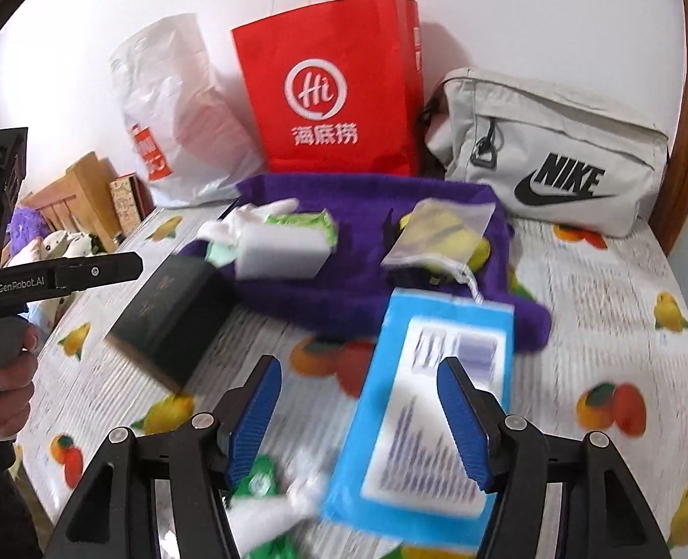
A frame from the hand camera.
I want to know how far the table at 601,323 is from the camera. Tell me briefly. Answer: Close to 21.7 centimeters.
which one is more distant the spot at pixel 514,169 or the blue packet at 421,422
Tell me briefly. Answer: The spot at pixel 514,169.
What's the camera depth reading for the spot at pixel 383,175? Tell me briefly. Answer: 37.5 centimeters.
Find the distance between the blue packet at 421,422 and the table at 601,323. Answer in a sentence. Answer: I get 22.3 centimeters.
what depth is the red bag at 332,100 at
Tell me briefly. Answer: Close to 33.4 centimeters.
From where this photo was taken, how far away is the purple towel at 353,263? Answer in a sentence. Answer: The purple towel at 353,263 sits about 31.7 centimeters away.
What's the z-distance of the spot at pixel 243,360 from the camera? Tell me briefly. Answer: 25.9 centimeters or so.
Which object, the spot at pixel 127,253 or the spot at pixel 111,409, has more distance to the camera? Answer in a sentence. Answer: The spot at pixel 111,409 sits farther back.
